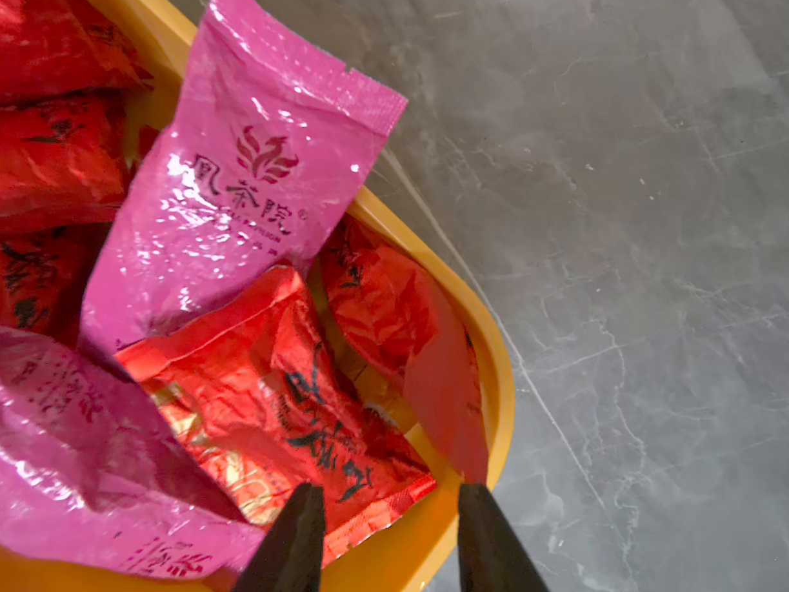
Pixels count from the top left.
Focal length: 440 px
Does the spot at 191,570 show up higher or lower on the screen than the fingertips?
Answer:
lower
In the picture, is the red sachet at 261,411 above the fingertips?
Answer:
yes
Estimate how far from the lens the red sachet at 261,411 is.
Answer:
12.3 cm
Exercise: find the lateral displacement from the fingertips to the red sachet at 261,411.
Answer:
left by 3.6 cm
